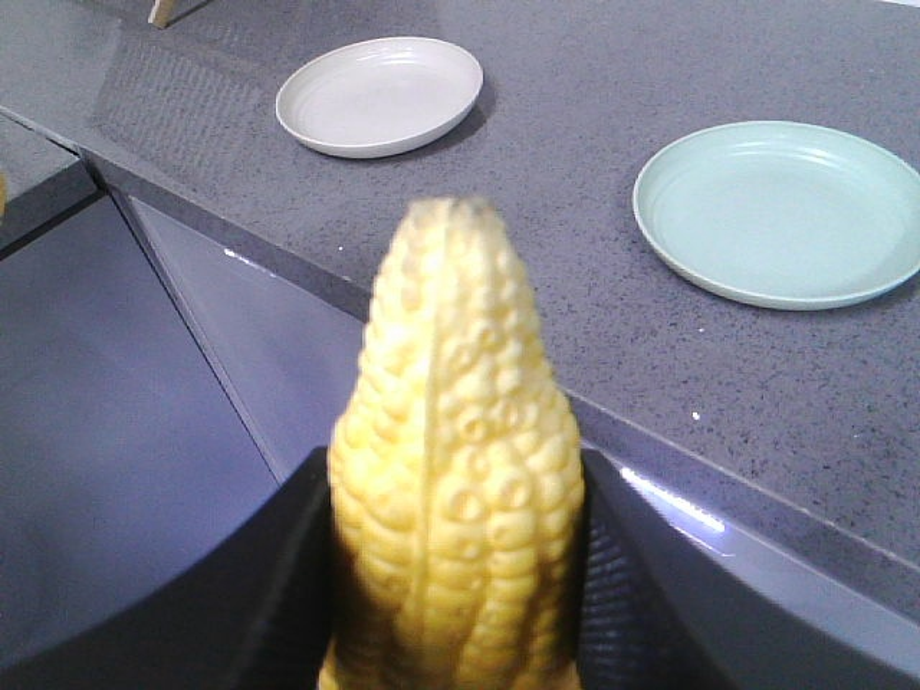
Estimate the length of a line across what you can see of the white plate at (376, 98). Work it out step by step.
Real span: about 20.3 cm
Opposite edges: (276, 119), (483, 77)
Apparent span = sqrt((483 - 276)^2 + (119 - 77)^2) = 211 px
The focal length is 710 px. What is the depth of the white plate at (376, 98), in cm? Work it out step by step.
Distance = focal length * real span / apparent span = 710 * 20.3 / 211 = 68.3 cm
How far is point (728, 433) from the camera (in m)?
0.43
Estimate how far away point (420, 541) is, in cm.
8.8
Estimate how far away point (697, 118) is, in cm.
63.0
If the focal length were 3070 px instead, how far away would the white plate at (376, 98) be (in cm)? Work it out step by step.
Distance = focal length * real span / apparent span = 3070 * 20.3 / 211 = 295.4 cm
